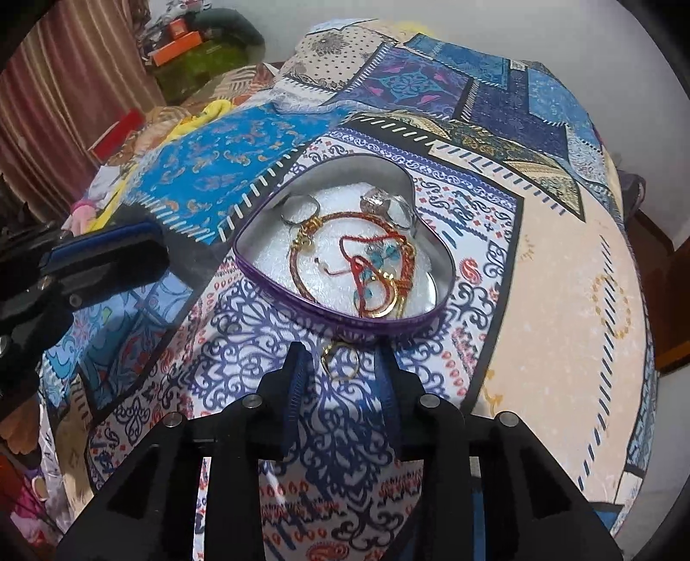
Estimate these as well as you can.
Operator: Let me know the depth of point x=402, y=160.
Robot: around 18.4 centimeters
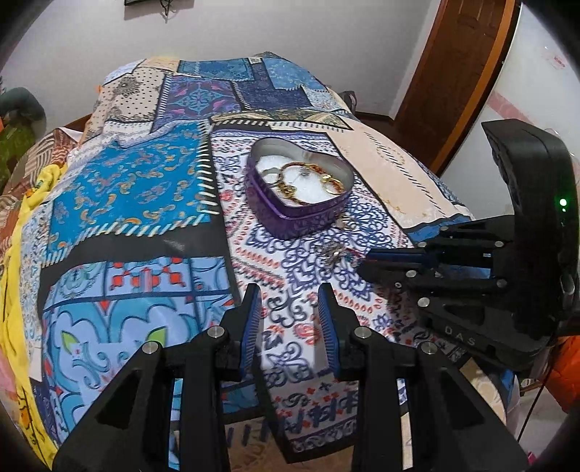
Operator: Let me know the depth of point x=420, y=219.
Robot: around 22.9 centimeters
